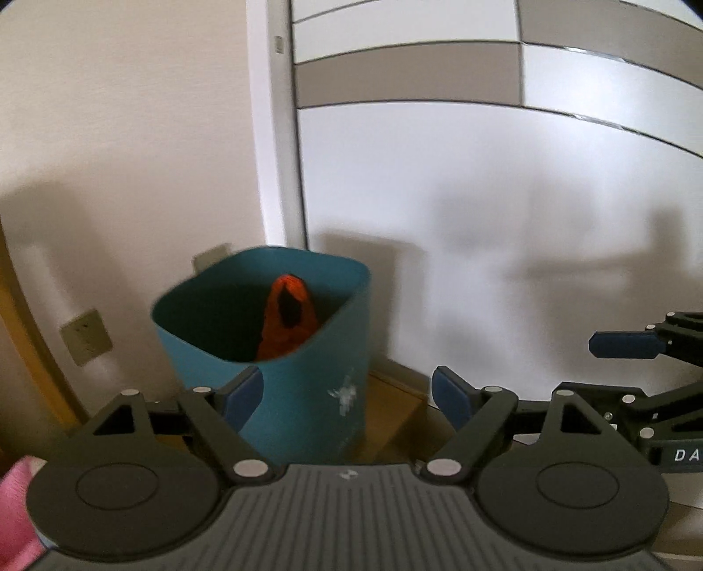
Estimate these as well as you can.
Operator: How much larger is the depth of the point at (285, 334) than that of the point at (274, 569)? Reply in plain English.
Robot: The point at (285, 334) is 415 mm farther back.
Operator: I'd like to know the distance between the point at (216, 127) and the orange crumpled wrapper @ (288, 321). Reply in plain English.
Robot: My estimate is 381 mm.
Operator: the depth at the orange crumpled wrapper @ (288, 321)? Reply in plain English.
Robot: Somewhere near 448 mm.
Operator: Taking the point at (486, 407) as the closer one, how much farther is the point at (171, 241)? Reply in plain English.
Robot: About 428 mm.
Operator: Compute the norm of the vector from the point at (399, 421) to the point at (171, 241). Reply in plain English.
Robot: It's about 526 mm.
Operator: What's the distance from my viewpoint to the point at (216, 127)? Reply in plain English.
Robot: Maybe 499 mm.
